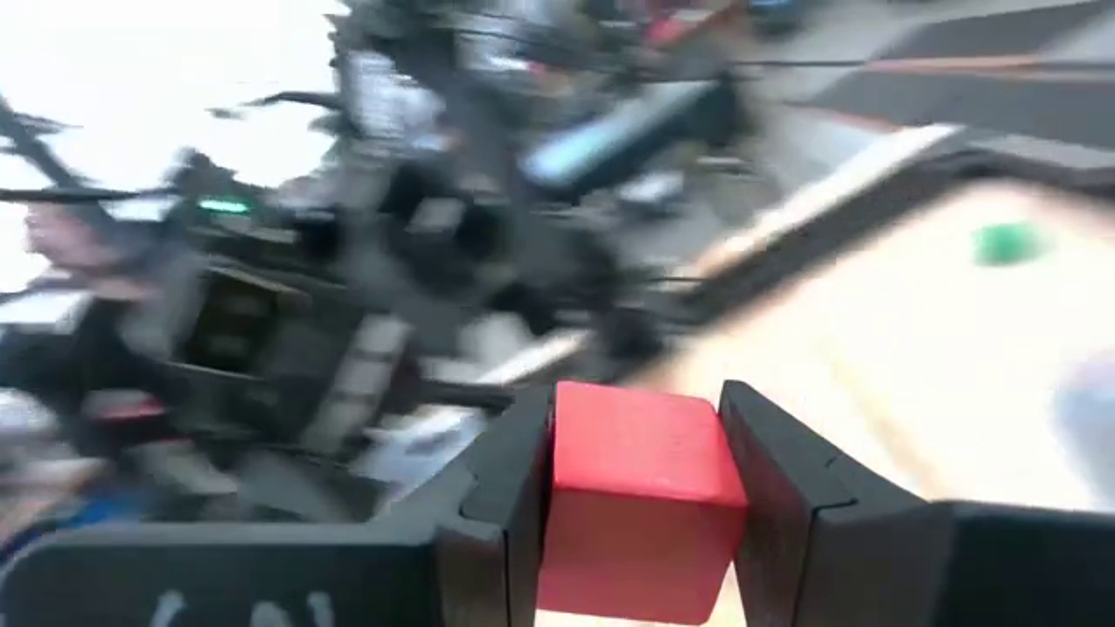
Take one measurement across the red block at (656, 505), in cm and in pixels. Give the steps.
Real size ≈ 2.7 cm
Edge pixels: (552, 496), (745, 513)
Size in the image = √((745 - 552)² + (513 - 496)²) = 194 px
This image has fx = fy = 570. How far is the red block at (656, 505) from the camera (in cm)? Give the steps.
Depth = focal length × real size / size in the image = 570 × 2.7 / 194 = 7.9 cm
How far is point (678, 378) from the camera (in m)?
0.531
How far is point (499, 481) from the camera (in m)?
0.068
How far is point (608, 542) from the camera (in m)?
0.085
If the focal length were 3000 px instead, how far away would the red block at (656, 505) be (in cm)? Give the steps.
Depth = focal length × real size / size in the image = 3000 × 2.7 / 194 = 41.8 cm
